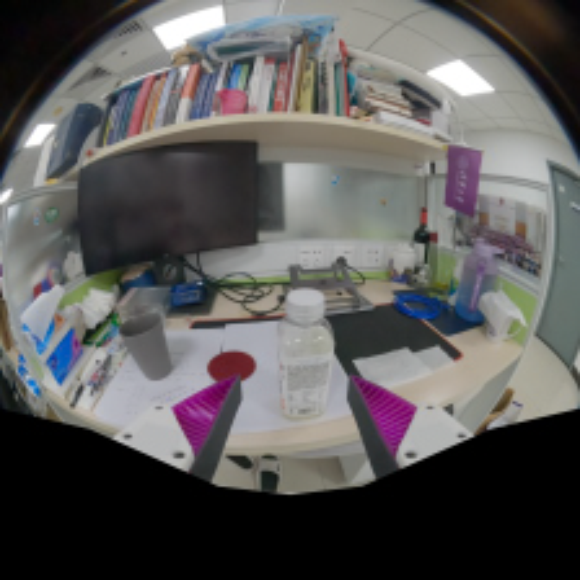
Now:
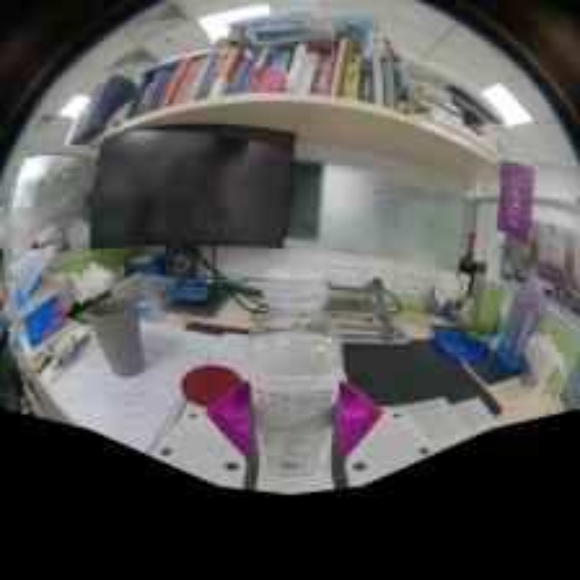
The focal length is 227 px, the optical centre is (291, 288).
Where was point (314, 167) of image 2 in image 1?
[275, 166]
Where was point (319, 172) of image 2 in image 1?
[280, 170]
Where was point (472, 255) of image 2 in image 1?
[425, 226]
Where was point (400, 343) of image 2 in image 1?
[366, 309]
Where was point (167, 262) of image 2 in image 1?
[156, 273]
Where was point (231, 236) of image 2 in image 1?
[213, 242]
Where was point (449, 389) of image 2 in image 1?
[412, 341]
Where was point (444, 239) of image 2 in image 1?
[397, 215]
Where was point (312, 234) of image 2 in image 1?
[279, 226]
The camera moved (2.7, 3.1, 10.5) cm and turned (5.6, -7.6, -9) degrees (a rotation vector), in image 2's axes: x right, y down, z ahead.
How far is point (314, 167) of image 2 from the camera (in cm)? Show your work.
Match in image 1: (275, 166)
Lens distortion: too large to triangulate
Estimated depth ≈ 58.5 cm
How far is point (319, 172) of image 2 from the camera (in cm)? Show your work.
Match in image 1: (280, 170)
Lens distortion: too large to triangulate
Estimated depth ≈ 58.9 cm
